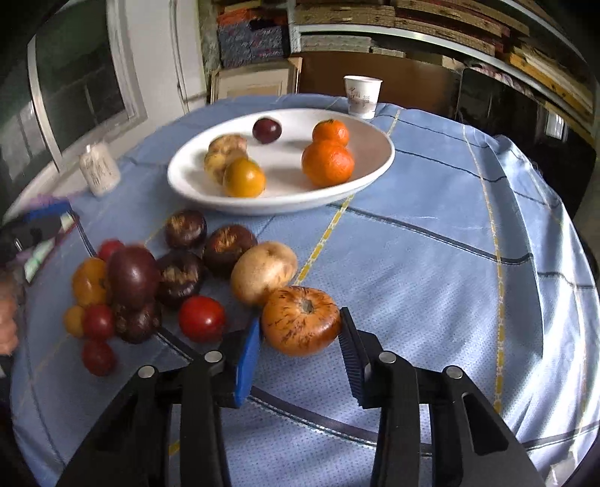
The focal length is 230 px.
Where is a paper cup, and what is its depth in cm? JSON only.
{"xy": [362, 96], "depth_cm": 34.6}
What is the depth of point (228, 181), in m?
0.182
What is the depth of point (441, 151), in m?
0.290
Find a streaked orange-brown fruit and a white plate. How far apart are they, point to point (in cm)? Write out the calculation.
Streaked orange-brown fruit: at (300, 322), depth ≈ 10.4 cm
White plate: at (371, 150), depth ≈ 24.3 cm
Offset in the image plane ≈ 17.5 cm
Depth offset = 24.3 - 10.4 = 13.9 cm
Total distance = √(offset in the image plane² + depth offset²) = √(17.5² + 13.9²) = 22.3 cm
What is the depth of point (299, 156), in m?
0.263
